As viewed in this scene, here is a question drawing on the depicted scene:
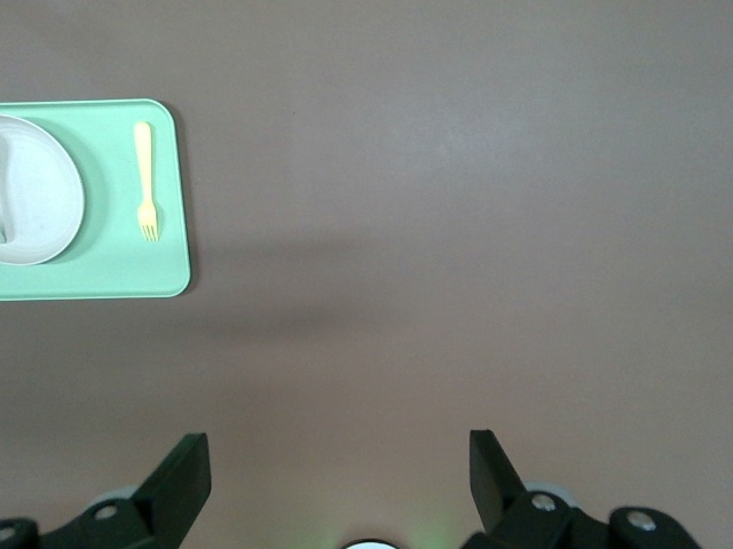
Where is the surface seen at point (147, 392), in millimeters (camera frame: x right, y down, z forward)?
(-334, 175, 662)

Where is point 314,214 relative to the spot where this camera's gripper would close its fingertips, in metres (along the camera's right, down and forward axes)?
(-0.064, -0.144, 0.439)

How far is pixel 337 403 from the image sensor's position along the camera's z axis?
2.159 ft

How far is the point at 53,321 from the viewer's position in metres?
0.642

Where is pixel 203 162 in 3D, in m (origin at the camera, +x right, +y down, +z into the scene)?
(-0.223, -0.152, 0.592)

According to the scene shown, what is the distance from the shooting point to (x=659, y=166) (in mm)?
579

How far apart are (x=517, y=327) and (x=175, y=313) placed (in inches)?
19.24

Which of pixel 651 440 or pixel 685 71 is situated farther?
pixel 651 440

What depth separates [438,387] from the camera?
2.130 ft

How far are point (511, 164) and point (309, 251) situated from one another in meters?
0.294

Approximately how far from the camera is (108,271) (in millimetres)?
623

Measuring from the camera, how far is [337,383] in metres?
0.652

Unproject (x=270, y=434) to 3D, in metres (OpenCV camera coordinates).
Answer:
(-0.150, 0.240, 0.671)

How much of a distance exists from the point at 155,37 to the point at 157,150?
141mm

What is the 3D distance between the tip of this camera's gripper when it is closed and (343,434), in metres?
0.536

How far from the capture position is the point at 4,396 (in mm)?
668

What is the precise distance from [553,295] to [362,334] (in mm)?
274

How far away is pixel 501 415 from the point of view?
0.657 metres

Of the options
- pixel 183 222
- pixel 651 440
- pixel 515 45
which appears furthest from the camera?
pixel 651 440

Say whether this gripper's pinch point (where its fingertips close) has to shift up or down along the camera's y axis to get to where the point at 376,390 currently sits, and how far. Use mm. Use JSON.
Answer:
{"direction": "down", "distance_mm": 109}

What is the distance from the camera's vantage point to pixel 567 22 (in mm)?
547

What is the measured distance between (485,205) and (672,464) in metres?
0.495

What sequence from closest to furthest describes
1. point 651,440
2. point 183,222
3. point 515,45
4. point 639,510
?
point 639,510 < point 515,45 < point 183,222 < point 651,440

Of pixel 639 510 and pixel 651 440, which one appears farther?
pixel 651 440

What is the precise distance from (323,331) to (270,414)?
0.156m

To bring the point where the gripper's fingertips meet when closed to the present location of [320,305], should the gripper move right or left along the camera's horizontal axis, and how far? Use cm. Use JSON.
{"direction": "left", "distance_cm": 5.9}
